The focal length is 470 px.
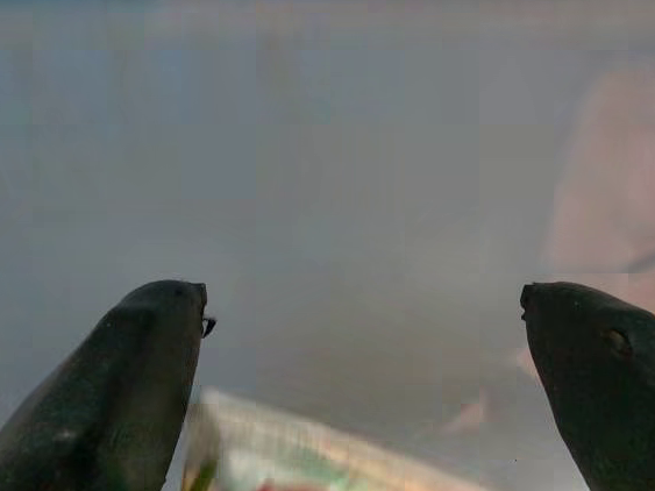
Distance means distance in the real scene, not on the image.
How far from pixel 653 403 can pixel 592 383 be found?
1.3 centimetres

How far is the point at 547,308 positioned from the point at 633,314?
18 millimetres

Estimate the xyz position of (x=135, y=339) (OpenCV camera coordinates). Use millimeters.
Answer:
(-29, 14, 71)

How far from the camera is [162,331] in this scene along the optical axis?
0.249 feet

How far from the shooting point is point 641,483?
6.5 cm

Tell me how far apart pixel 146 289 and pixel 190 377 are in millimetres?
21

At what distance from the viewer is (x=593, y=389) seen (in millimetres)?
76

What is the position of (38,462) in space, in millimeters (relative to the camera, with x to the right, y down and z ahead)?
(-34, 26, 55)

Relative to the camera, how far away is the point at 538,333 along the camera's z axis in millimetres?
96

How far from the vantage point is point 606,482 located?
0.238 feet

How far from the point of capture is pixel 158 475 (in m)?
0.076

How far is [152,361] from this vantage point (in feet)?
0.237

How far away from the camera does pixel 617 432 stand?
0.070 meters

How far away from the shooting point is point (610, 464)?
72 mm

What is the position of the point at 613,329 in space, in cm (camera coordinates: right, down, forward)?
(4.5, 1.3, 7.3)
